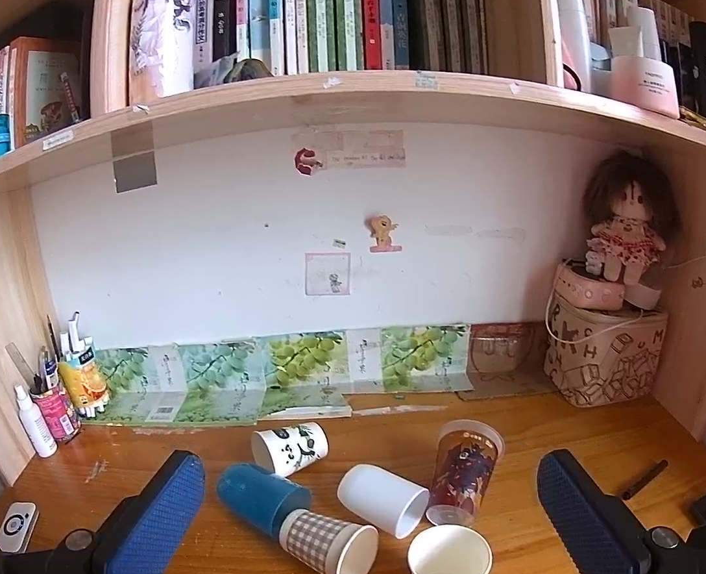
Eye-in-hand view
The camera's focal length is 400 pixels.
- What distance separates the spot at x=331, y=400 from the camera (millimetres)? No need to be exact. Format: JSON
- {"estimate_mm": 654}
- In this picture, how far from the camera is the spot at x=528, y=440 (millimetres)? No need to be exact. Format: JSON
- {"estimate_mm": 515}
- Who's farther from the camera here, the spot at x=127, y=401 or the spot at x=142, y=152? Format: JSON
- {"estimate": "spot at x=127, y=401"}
